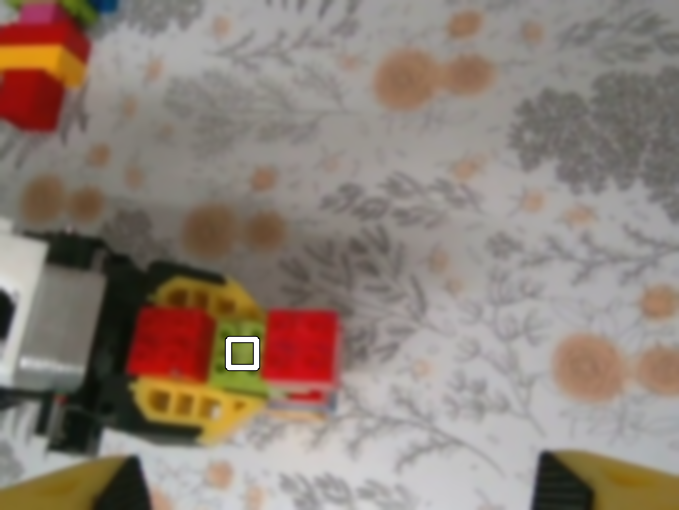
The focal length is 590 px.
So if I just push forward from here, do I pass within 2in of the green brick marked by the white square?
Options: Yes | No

No

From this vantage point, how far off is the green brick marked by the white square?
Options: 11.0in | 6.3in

11.0in

